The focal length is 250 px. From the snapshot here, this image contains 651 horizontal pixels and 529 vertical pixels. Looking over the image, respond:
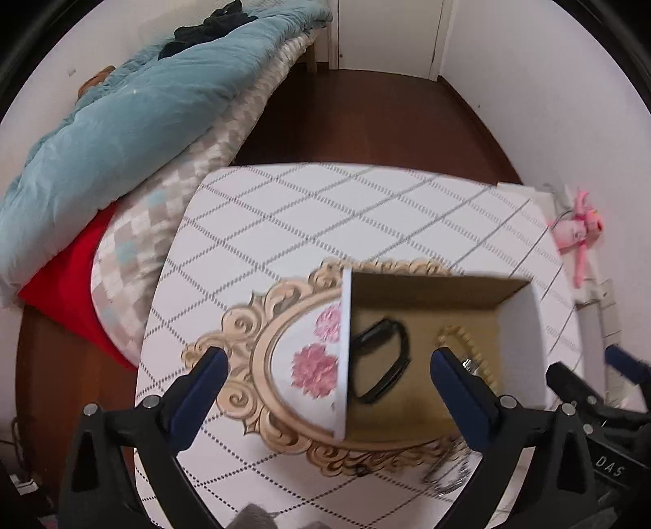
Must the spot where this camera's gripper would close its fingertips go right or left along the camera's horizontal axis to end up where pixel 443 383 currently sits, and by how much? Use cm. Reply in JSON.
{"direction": "right", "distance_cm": 5.1}

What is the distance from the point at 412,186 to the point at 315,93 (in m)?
1.465

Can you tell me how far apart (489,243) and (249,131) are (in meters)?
0.507

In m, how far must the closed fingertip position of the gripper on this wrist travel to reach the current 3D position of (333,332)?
0.100

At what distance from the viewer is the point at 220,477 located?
163mm

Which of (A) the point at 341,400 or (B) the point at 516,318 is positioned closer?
(A) the point at 341,400

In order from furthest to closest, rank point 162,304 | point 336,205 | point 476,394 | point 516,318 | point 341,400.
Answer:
point 336,205 > point 162,304 > point 516,318 > point 341,400 > point 476,394

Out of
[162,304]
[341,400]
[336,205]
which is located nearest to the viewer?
[341,400]

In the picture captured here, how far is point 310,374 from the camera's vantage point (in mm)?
212

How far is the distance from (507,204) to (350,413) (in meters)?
0.365

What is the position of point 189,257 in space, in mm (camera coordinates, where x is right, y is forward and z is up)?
(-164, 265, 22)

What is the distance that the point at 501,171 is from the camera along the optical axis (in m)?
0.990

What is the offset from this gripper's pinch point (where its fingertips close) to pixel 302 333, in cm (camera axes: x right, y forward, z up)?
(-2.3, 9.8, -1.8)

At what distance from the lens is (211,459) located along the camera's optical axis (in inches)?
6.75

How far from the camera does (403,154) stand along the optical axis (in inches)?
39.57

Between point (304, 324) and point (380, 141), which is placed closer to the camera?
point (304, 324)

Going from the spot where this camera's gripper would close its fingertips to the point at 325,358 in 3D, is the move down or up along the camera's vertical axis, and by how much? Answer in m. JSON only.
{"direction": "down", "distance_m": 0.040}

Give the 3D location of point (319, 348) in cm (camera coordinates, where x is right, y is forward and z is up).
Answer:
(-0.8, 22.3, -6.6)

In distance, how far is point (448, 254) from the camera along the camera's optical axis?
0.264 m

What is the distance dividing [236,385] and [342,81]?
1951mm

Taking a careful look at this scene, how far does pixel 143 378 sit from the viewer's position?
0.660 feet

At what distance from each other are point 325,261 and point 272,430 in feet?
0.577

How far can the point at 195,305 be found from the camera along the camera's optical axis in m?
0.240

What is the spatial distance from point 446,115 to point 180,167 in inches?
62.43

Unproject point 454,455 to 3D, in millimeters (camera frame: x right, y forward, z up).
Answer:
(122, 171, -172)

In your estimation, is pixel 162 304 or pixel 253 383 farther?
pixel 162 304

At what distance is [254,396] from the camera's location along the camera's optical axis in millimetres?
202
